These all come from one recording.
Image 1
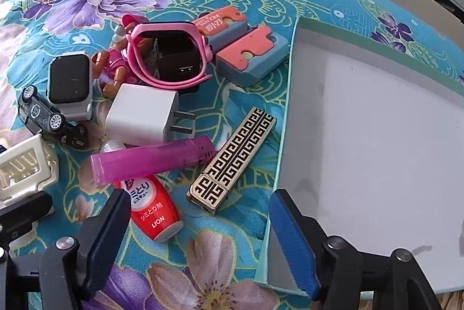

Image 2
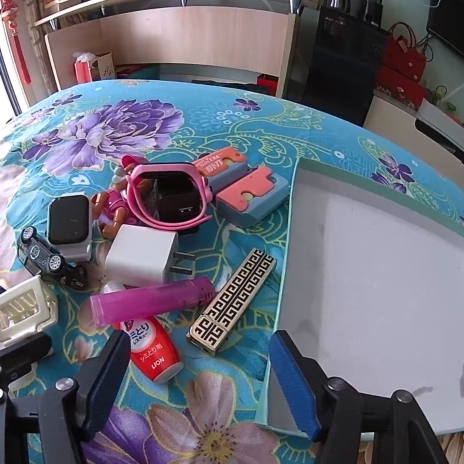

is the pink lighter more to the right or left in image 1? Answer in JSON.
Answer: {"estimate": "left"}
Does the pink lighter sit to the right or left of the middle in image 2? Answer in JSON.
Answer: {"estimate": "left"}
